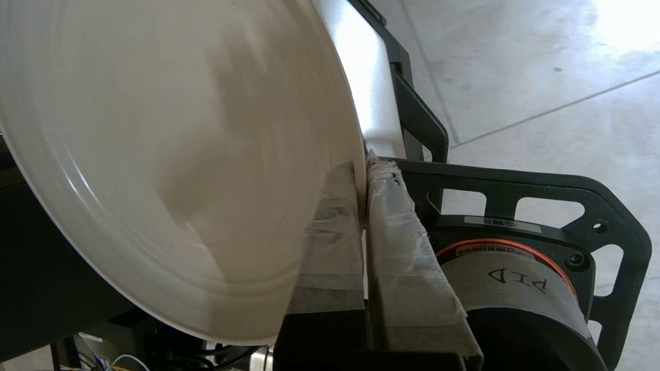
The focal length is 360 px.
Operator: What depth would a depth sensor at the camera report for the surface at (511, 112)? Tell me briefly.
Robot: Depth: 62.2cm.
Operator: I'd like the distance from the camera to the surface at (596, 118). Tell me briefly.
Robot: Somewhere near 58.6cm.
Operator: The surface at (460, 93): more than 100cm from the lens or not? Return a boolean.
Robot: false
Operator: I'd like the distance from the camera to the surface at (545, 158). Tell me briefly.
Robot: Looks like 63.1cm.
Operator: What is the true 3D distance from the surface at (460, 93) to the surface at (531, 157)? Tell me briefly.
Robot: About 17.2cm apart.
Operator: What depth does the camera see the surface at (498, 136) at? Tell me briefly.
Robot: It's about 64.4cm away.
Operator: Give me the direct distance from the surface at (596, 118) to the surface at (498, 136). Tell me briefly.
Robot: 15.0cm or so.
Operator: What distance is the surface at (531, 157) from the camera at? Tell me briefly.
Robot: I'd estimate 63.9cm.
